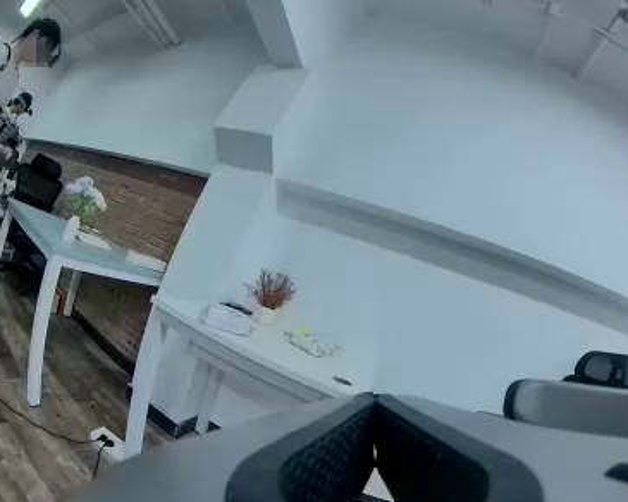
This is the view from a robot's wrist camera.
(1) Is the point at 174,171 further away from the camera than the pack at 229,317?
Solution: Yes.
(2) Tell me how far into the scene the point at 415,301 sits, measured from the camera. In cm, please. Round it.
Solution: 120 cm.
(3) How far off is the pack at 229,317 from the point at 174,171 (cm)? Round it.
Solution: 150 cm.
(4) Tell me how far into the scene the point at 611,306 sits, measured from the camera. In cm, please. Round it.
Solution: 85 cm.
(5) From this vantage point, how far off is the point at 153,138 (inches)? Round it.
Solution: 73 in.
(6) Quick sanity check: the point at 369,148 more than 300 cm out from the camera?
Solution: No.
